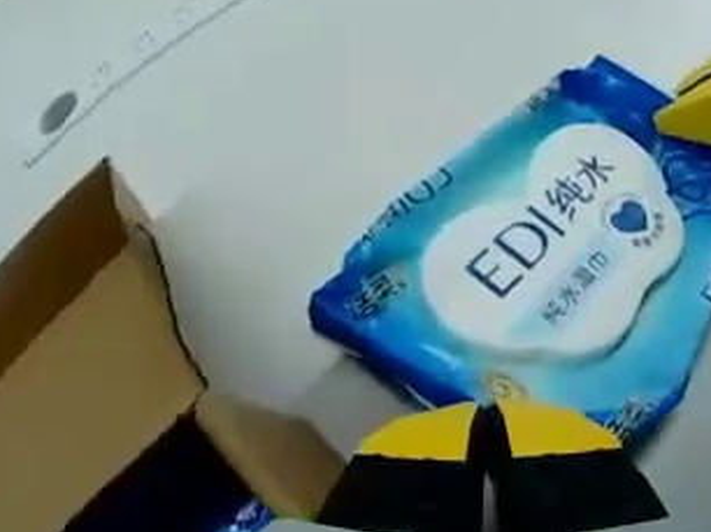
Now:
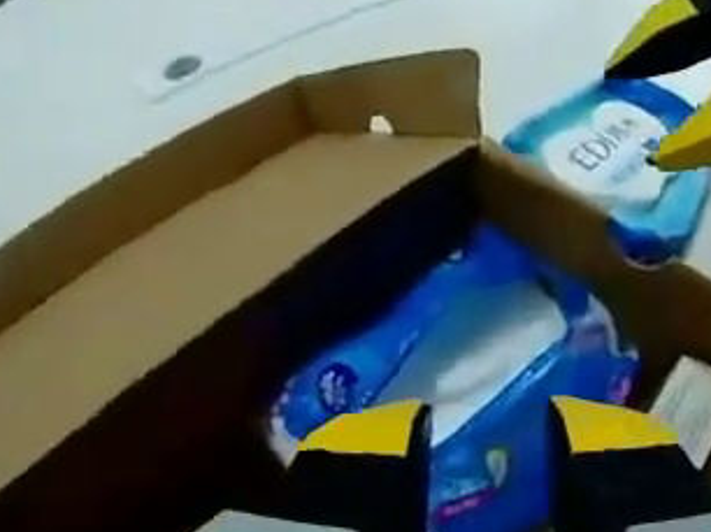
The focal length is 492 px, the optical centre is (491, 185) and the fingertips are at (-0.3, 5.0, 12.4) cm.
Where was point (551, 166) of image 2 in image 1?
[424, 300]
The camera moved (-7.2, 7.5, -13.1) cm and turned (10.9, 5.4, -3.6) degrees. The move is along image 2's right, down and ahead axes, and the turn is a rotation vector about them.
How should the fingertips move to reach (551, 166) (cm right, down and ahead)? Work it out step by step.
In image 1: (424, 300)
Lens distortion: small
Corrected for the turn = (424, 300) rotated by (-10.9, -5.4, 3.6) degrees = (359, 401)
Parallax in y = 401 - 166 = 235 px
Pixels from centre = 401 - 185 = 216 px
Depth = (focal length · move down - pixels from centre · move ahead) / parallax = (492 · 7.5 - 216 · (-13.1)) / 235 = (3690 - (-2829.6)) / 235 = 6519.6 / 235 = 27.7 cm
Right of the camera = (x - centre x) · depth / focal length = (551 - 491) · 27.7 / 492 = 3.4 cm
Down from the camera = (y - centre y) · depth / focal length = (166 - 185) · 27.7 / 492 = -1.1 cm
From the fingertips = (right, down, depth) - fingertips = (3.4, -1.1, 27.7) - (-0.3, 5.0, 12.4) = (3.7, -6.1, 15.3) cm
Is that point where the fingertips would close? no
